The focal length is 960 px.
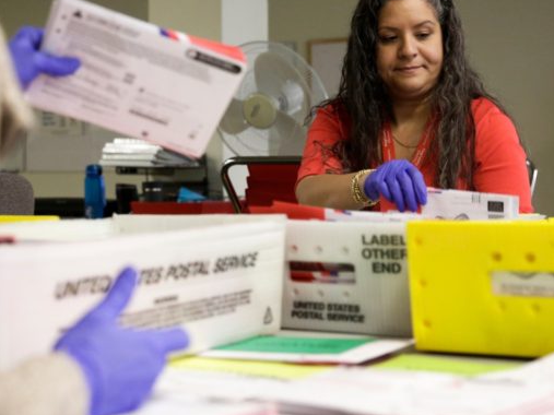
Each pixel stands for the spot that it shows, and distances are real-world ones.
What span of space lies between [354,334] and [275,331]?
11 centimetres

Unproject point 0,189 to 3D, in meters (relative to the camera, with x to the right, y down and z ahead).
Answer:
(-0.85, -0.06, 2.96)

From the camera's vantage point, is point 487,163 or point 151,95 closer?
point 151,95

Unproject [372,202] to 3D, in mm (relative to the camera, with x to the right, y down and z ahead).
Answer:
(210, -11, 2123)

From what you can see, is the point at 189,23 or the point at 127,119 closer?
the point at 127,119

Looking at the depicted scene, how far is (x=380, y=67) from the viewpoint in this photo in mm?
2409

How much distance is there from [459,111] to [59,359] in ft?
5.46

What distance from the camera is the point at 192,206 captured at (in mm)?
3561

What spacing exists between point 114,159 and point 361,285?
3714 mm

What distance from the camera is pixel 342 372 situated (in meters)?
1.02

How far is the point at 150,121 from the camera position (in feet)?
3.87

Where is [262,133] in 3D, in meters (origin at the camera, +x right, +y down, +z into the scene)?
(-0.06, -0.30, 3.91)

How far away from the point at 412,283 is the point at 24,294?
51 centimetres

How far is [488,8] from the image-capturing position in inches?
197

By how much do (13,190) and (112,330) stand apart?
222 cm

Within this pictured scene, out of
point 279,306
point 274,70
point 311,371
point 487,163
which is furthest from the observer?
point 274,70

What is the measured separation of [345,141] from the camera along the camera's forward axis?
97.2 inches

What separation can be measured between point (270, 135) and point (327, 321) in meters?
2.59

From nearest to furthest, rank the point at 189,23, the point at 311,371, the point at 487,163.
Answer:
the point at 311,371 < the point at 487,163 < the point at 189,23

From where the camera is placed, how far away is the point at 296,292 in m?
1.38

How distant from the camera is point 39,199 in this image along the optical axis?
5.53 metres

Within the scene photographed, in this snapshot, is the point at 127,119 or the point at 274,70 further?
the point at 274,70

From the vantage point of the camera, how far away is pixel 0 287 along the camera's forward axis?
928mm
